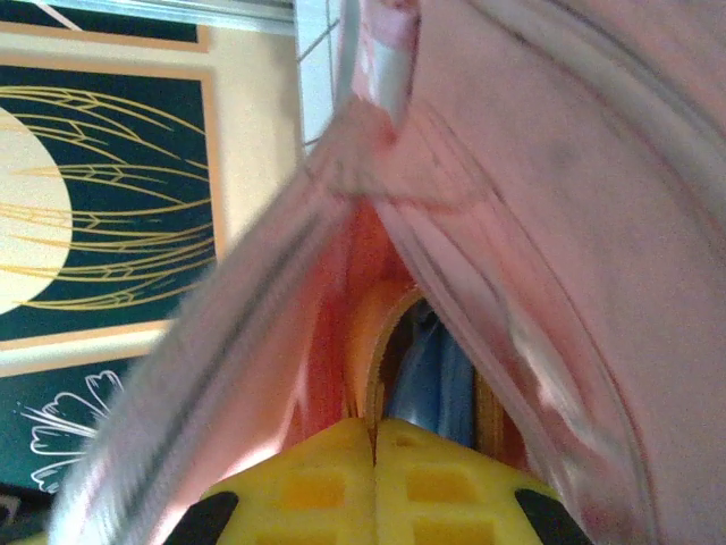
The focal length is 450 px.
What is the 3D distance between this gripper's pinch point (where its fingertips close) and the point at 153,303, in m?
0.561

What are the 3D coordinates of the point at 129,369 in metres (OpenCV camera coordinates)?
(-0.304, 0.120, 0.581)

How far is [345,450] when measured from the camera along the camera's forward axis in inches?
2.99

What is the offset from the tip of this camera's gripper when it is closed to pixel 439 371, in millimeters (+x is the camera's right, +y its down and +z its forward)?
(16, -12, 12)

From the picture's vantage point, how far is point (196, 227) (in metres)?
0.593

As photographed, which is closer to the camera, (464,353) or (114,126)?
(464,353)

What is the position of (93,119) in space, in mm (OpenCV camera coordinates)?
(-320, -187, 528)

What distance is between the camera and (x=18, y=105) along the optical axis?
0.496 m

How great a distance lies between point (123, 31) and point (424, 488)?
636 millimetres

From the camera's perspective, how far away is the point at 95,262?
54.9cm

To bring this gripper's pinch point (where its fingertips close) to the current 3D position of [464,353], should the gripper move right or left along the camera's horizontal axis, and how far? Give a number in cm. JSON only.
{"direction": "right", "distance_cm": 2.2}

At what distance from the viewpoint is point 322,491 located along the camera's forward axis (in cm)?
7.1

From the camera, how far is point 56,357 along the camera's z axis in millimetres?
544

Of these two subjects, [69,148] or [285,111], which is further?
[285,111]

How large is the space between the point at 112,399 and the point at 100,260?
0.180m

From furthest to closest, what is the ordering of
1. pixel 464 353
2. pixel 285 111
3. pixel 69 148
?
pixel 285 111, pixel 69 148, pixel 464 353

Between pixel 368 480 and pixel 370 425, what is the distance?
0.75 inches

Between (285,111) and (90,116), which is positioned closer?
(90,116)

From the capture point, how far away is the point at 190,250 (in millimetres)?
592

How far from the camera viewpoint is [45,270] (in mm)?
528

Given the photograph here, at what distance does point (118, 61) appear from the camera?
531mm

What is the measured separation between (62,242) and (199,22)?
319 millimetres

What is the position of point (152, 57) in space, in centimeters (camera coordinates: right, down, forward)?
(-25.8, -27.0, 54.6)

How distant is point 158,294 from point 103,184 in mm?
150

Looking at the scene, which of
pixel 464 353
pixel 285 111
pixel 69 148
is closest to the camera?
pixel 464 353

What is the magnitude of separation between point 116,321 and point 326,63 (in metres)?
0.406

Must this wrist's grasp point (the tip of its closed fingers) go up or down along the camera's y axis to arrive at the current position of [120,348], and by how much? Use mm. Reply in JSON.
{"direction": "down", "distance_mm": 57}
